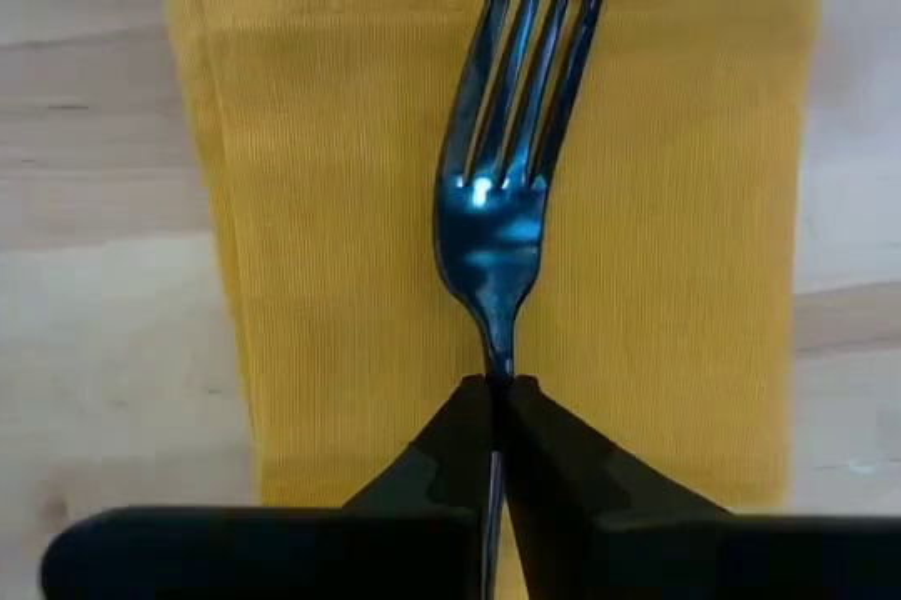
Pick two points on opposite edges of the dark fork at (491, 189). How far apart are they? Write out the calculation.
Real size ≈ 2.2 cm
Opposite edges: (437, 176), (544, 202)
Apparent size = √((544 - 437)² + (202 - 176)²) = 110 px
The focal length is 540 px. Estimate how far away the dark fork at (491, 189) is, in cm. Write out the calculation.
Depth = focal length × real size / apparent size = 540 × 2.2 / 110 = 10.8 cm
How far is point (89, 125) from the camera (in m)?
0.114
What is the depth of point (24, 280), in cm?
11.9
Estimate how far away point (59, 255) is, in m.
0.118
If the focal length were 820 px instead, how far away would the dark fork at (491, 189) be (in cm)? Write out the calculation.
Depth = focal length × real size / apparent size = 820 × 2.2 / 110 = 16.4 cm
